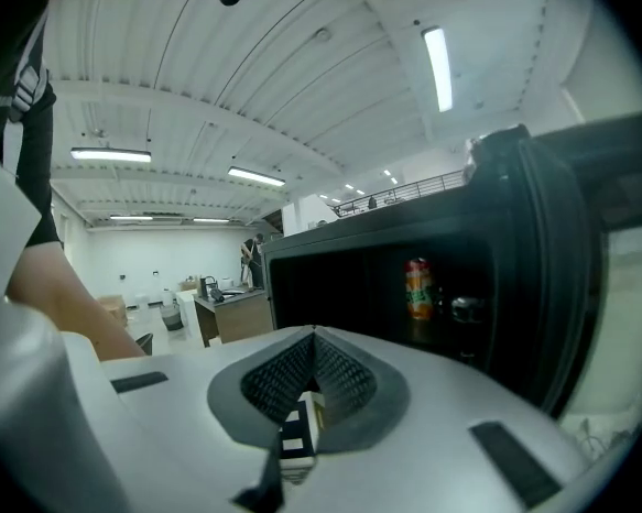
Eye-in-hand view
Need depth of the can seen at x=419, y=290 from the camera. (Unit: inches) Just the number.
11
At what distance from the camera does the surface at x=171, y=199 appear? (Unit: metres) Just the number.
3.25
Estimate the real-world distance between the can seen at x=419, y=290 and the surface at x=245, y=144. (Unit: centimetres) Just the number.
295
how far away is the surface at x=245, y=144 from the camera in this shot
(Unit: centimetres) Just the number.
215
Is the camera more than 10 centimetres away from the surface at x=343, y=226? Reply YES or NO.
YES.
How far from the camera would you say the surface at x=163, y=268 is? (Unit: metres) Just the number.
3.94
